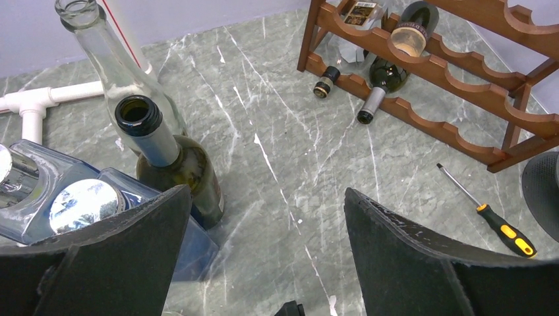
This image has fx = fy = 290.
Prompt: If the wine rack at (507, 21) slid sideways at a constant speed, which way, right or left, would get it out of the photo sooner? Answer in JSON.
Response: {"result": "right"}

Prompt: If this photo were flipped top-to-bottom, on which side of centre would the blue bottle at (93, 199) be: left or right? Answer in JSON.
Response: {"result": "left"}

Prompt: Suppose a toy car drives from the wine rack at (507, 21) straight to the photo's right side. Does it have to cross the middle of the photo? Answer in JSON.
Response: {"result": "no"}

